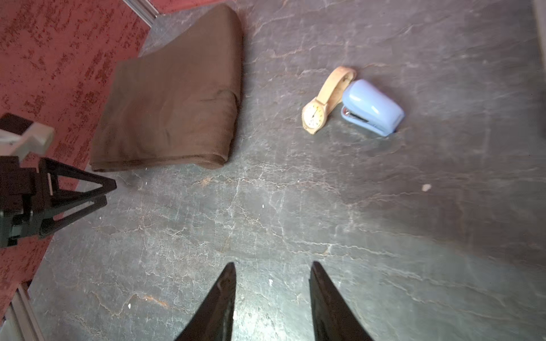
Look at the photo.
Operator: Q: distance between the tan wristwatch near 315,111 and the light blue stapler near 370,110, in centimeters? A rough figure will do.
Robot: 6 cm
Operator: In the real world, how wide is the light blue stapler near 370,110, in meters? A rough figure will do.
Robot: 0.04 m
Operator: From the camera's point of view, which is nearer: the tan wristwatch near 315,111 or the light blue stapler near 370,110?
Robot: the light blue stapler
